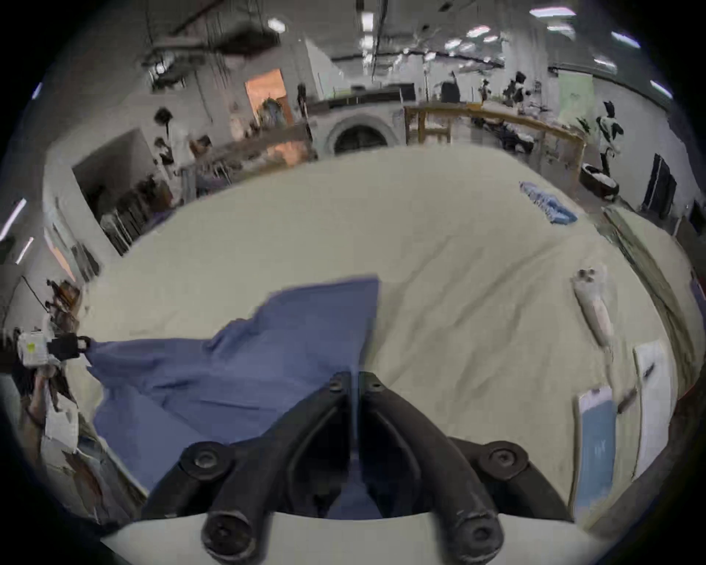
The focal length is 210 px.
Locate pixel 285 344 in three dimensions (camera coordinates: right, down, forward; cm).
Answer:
(-6.4, 5.9, 18.6)

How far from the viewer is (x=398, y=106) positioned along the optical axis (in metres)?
0.932

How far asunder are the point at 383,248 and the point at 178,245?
70.7cm

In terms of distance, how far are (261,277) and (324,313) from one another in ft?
0.631

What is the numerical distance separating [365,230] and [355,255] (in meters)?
0.070

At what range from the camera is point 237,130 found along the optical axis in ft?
13.839

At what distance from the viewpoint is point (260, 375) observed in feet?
0.555

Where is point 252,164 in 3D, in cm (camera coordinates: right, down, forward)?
(-102.4, -120.6, 175.2)

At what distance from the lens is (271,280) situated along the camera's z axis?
0.339 m

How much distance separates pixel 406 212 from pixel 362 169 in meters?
0.328

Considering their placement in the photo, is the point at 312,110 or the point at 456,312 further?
the point at 312,110

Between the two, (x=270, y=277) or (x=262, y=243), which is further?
(x=262, y=243)

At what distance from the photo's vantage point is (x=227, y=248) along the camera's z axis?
1.488 ft

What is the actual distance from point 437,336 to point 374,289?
98 mm

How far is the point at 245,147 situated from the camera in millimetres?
1173

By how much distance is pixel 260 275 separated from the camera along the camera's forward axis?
0.354 m

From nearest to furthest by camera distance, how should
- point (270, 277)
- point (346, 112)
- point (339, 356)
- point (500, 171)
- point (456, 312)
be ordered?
point (339, 356), point (456, 312), point (270, 277), point (500, 171), point (346, 112)

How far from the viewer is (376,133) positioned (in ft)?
3.613

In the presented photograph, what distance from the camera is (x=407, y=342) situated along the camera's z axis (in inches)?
8.82

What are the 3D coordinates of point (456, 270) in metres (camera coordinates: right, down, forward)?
(0.149, -0.018, 0.277)

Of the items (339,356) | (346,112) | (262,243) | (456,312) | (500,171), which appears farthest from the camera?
(346,112)

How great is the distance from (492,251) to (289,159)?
6.123 feet

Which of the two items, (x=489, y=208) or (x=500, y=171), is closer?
(x=489, y=208)
